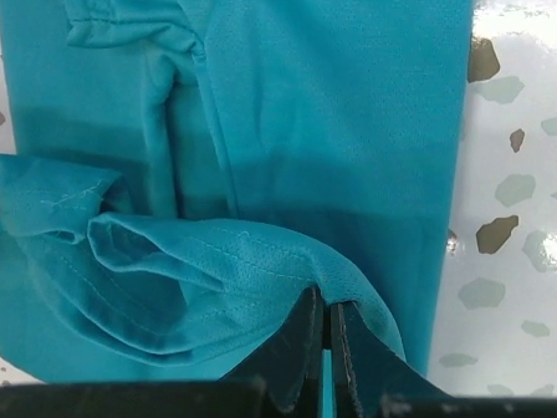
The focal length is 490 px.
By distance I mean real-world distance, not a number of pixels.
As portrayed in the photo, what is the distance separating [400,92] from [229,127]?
68 mm

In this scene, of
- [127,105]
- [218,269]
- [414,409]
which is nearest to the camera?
[414,409]

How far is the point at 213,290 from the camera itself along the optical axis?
0.172 meters

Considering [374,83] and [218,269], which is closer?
[218,269]

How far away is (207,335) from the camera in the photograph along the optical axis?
17.5cm

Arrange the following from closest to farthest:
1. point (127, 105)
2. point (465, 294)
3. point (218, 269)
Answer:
point (218, 269)
point (465, 294)
point (127, 105)

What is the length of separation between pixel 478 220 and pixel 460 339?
0.184ft

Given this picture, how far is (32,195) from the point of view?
0.205m

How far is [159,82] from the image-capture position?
0.211 m

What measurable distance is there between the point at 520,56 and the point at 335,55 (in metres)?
0.068

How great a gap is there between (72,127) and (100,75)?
3.2cm

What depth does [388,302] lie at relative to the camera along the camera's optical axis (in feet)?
0.660

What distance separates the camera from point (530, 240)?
0.614 ft

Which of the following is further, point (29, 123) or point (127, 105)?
point (29, 123)

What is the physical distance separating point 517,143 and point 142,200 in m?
0.168

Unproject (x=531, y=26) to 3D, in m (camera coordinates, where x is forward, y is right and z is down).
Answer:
(0.169, 0.090, -0.065)

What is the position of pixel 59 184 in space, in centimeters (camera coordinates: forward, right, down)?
(20.4, -8.6, -0.9)

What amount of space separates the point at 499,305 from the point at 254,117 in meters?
0.129

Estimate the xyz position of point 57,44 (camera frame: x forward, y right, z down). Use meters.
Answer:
(0.243, -0.102, -0.076)

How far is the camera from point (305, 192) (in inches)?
7.96

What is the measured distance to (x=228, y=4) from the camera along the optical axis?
183 mm

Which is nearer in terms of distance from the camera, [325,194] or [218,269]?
[218,269]

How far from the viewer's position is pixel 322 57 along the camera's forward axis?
183mm
